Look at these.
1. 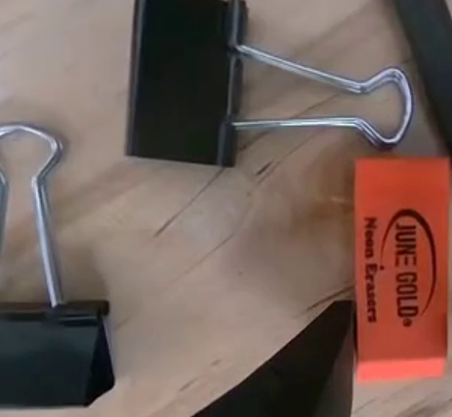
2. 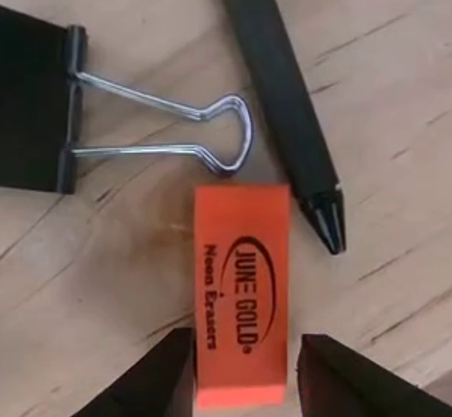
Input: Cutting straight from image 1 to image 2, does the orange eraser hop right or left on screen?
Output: left
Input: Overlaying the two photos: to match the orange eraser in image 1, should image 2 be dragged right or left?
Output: right
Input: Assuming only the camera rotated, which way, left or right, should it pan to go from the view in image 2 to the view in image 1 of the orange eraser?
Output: left
